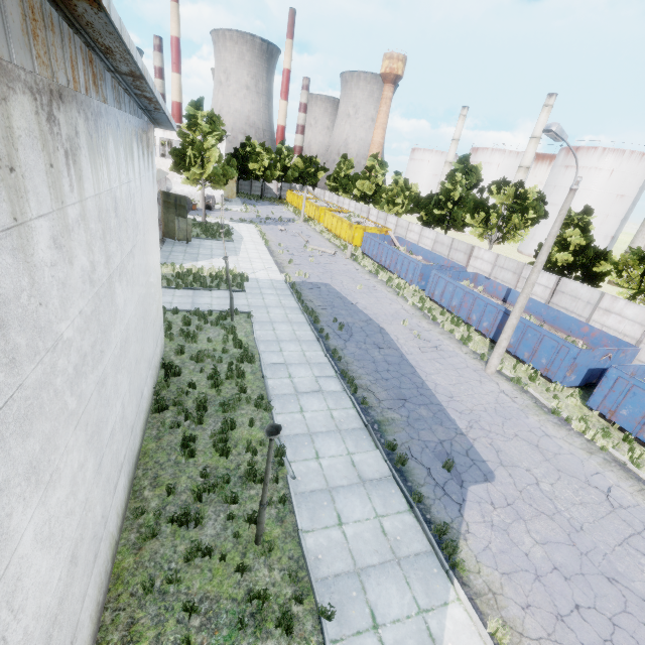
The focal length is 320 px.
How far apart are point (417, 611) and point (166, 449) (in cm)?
707

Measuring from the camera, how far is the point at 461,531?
26.9 ft

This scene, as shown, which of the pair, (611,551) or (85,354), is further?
(611,551)

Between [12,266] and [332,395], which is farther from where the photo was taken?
[332,395]

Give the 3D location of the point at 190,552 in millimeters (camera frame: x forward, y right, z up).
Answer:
(6418, -2617, -4583)

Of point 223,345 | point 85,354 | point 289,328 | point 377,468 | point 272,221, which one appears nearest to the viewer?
point 85,354

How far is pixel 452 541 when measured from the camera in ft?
24.5

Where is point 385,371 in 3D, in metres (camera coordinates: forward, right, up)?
(14.52, 2.84, -2.20)

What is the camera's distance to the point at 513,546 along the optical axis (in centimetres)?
806

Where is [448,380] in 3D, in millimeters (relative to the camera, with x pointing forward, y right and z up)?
(14727, 5776, -2646)

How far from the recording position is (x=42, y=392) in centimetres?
349

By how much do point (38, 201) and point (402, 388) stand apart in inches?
497

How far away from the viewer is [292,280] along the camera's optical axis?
934 inches

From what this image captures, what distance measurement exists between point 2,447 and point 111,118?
5579 mm

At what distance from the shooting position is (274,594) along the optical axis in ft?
20.9

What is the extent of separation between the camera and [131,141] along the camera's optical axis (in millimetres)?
7137

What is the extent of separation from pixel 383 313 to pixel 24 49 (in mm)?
19066

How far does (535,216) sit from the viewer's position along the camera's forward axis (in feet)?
96.3

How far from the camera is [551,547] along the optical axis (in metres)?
8.21

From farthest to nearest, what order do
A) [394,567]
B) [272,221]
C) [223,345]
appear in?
[272,221], [223,345], [394,567]

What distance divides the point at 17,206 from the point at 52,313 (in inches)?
48.7

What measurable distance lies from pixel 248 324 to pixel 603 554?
586 inches

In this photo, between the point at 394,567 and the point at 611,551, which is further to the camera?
the point at 611,551
